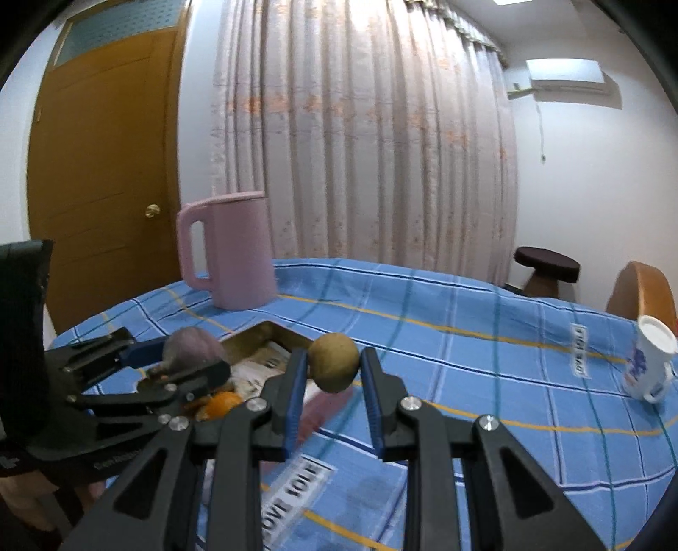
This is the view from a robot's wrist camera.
- Where along the depth axis is pixel (339, 508), counting from the camera?
(A) 9 inches
(B) 2 inches
(C) 4 inches
(D) 6 inches
- (D) 6 inches
- 4 inches — is the purple fruit located at (193, 350) closer than that to the camera?
(A) No
(B) Yes
- (A) No
- Farther one, the brown kiwi located at (334, 368) or the tray located at (254, 335)?
(A) the tray
(B) the brown kiwi
- (A) the tray
- Is pixel (346, 81) located more distant from the camera compared to pixel (460, 329)?
(A) No
(B) Yes
- (B) Yes
- How far back from the lens is pixel (204, 160)?
(A) 34 inches
(B) 52 inches
- (A) 34 inches
- Which one is closer to the lens, pixel (120, 313) or pixel (427, 388), in this image?
(A) pixel (427, 388)
(B) pixel (120, 313)
- (A) pixel (427, 388)
- From the camera, how far is pixel (532, 421)?
(A) 7 inches
(B) 11 inches
- (A) 7 inches
